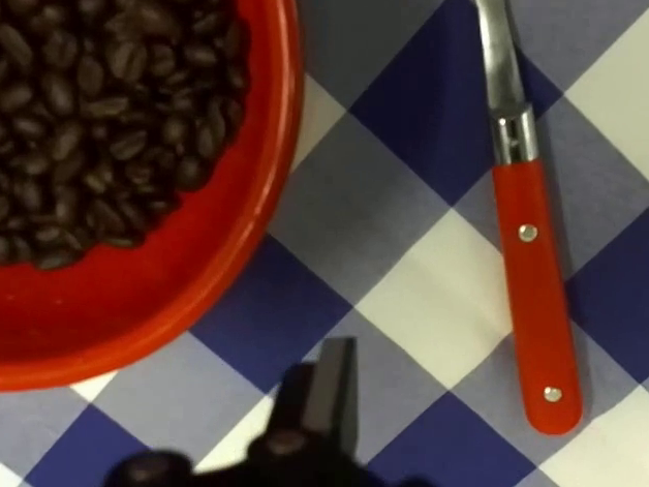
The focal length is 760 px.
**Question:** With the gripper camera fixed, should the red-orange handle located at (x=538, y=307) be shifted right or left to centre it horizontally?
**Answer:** left

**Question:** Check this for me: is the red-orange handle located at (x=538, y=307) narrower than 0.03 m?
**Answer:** yep

